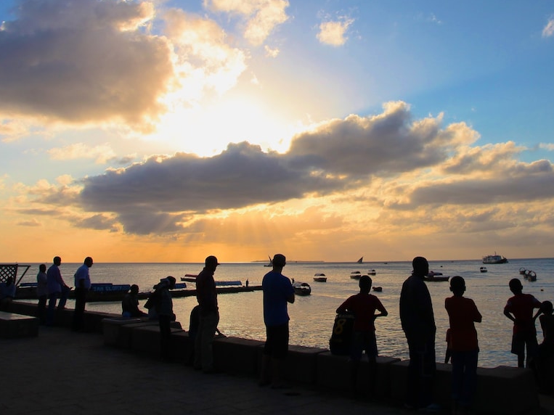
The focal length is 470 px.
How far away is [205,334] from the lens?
26.0 ft

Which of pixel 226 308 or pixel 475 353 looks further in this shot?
pixel 226 308

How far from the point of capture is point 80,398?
6202mm

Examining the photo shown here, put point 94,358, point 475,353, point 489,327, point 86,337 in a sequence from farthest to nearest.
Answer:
1. point 489,327
2. point 86,337
3. point 94,358
4. point 475,353

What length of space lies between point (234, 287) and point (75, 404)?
239 ft

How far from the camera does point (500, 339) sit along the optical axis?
96.1 feet

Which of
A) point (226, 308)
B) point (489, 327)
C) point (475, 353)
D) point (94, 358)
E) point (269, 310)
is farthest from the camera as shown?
point (226, 308)

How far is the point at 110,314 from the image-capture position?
45.5 ft

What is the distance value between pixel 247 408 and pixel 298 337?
24.8 meters

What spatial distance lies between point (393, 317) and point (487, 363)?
800 inches

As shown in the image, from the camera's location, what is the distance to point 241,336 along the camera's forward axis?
30719 millimetres

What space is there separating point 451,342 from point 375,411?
1.24m

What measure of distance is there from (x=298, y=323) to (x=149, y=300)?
28.8 meters

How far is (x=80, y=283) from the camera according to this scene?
39.8ft

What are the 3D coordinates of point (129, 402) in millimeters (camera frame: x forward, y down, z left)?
(6059, 2541, 1920)

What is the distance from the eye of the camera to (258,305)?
179ft

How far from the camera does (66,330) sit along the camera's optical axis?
41.8 feet

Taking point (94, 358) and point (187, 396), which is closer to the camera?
point (187, 396)

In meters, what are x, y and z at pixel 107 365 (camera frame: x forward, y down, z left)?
(8.42, 2.86, 3.06)

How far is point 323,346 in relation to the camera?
2511 cm

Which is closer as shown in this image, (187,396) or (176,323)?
(187,396)

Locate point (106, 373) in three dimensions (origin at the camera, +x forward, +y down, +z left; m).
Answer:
(7.76, 2.77, 2.85)

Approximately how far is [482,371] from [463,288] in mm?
1042
